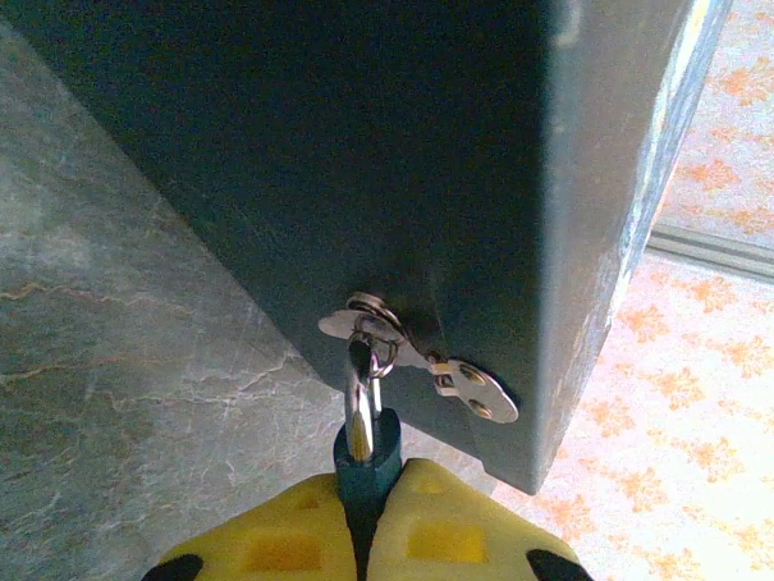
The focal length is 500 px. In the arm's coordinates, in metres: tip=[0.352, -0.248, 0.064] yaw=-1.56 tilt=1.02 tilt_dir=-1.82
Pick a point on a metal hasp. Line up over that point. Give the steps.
Metal hasp: at (473, 388)
Spot straight below the gripper: (179, 388)
Offset right in the image ≈ 0.016 m
Offset up in the image ≈ 0.021 m
Image right, in the arm's axes = (cos(yaw), sin(yaw)) = (cos(-1.56), sin(-1.56)) = (0.011, -1.000)
Image up, in the arm's axes = (-sin(yaw), cos(yaw)) = (1.000, 0.011)
Move = offset right × image right + offset up × image up = 0.016 × (0.011, -1.000) + 0.021 × (1.000, 0.011) = (0.021, -0.016) m
Target = tip + move = (0.352, -0.248) + (0.021, -0.016) = (0.373, -0.264) m
Distance to move = √(0.021² + (-0.016)²) = 0.026 m
Lined up before the move (within 0.02 m)? 0.026 ≥ 0.02, so no
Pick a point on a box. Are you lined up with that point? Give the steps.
Box: at (340, 154)
Spot straight below the gripper: (179, 388)
Offset right in the image ≈ 0.001 m
Offset up in the image ≈ 0.064 m
Image right, in the arm's axes = (cos(yaw), sin(yaw)) = (cos(-1.56), sin(-1.56)) = (0.011, -1.000)
Image up, in the arm's axes = (-sin(yaw), cos(yaw)) = (1.000, 0.011)
Move = offset right × image right + offset up × image up = 0.001 × (0.011, -1.000) + 0.064 × (1.000, 0.011) = (0.064, 0.000) m
Target = tip + move = (0.352, -0.248) + (0.064, 0.000) = (0.416, -0.248) m
Distance to move = √(0.064² + 0.000²) = 0.064 m
Lined up (within 0.02 m)? 0.064 ≥ 0.02, so no
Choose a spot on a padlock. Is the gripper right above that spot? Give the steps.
Padlock: at (367, 465)
Spot straight below the gripper: (179, 388)
Offset right in the image ≈ -0.005 m (as if seen from straight overhead; perspective puts the point's pixel right of the landing spot)
Offset up in the image ≈ 0.018 m (as if seen from straight overhead; perspective puts the point's pixel below the landing spot)
Image right, in the arm's axes = (cos(yaw), sin(yaw)) = (cos(-1.56), sin(-1.56)) = (0.011, -1.000)
Image up, in the arm's axes = (-sin(yaw), cos(yaw)) = (1.000, 0.011)
Move = offset right × image right + offset up × image up = -0.005 × (0.011, -1.000) + 0.018 × (1.000, 0.011) = (0.018, 0.005) m
Target = tip + move = (0.352, -0.248) + (0.018, 0.005) = (0.370, -0.243) m
Distance to move = √(0.018² + 0.005²) = 0.019 m
Lined up (within 0.02 m)? 0.019 < 0.02, so yes
